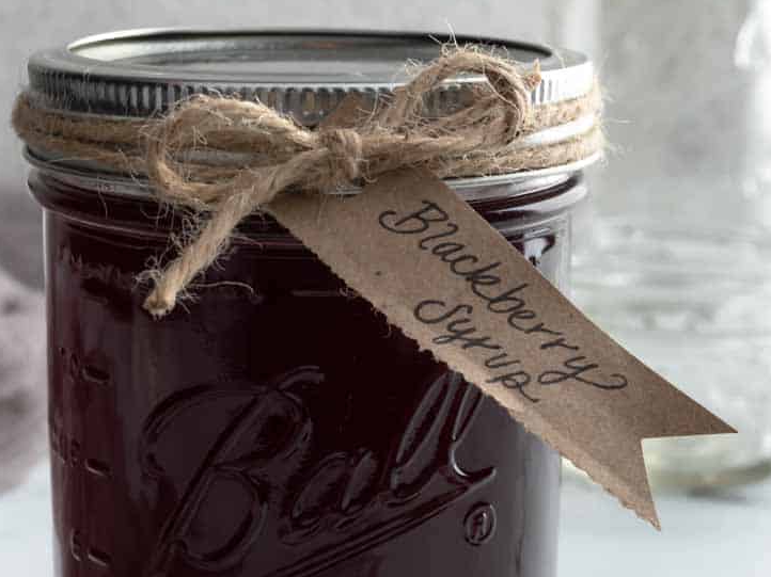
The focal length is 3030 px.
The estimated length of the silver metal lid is 8.8cm.
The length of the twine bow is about 8.3cm.
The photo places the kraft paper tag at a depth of 45.5cm.
